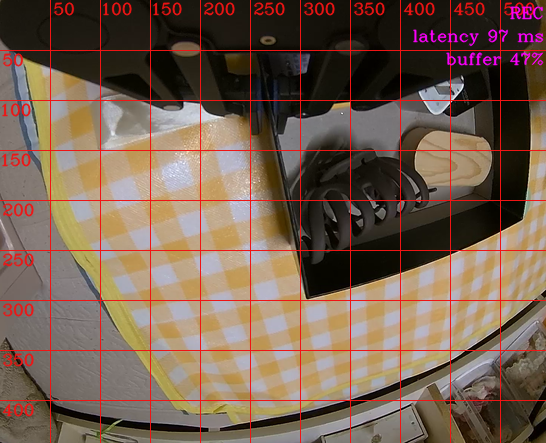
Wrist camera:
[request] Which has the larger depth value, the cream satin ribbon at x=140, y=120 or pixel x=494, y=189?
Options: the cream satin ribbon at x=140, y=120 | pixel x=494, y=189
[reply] pixel x=494, y=189
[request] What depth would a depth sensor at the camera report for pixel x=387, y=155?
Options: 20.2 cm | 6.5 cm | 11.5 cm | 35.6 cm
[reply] 20.2 cm
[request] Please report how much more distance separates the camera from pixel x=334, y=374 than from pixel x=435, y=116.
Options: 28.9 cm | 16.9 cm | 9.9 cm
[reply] 9.9 cm
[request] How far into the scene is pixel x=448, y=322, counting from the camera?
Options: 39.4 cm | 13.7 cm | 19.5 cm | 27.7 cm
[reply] 27.7 cm
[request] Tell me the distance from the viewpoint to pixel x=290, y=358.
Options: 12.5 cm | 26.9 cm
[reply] 26.9 cm
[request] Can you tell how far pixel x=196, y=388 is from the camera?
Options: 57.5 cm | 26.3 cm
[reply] 26.3 cm
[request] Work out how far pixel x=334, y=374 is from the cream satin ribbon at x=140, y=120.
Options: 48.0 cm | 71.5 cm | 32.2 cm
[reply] 32.2 cm
